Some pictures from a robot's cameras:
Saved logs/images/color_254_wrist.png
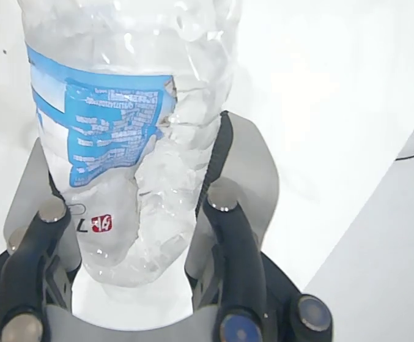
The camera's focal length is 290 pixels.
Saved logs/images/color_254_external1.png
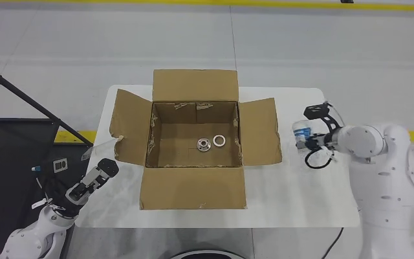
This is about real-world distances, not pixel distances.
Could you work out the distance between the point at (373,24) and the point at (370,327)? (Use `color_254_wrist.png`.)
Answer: 132.5 centimetres
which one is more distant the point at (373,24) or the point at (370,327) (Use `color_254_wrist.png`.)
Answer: the point at (370,327)
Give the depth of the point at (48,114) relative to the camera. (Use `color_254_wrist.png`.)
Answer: 7.4 centimetres
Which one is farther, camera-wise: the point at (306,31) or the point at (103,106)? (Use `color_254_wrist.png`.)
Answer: the point at (306,31)
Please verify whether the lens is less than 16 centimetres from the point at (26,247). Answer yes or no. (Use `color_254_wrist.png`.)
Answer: yes
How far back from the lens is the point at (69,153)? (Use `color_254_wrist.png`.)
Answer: 7.9 centimetres
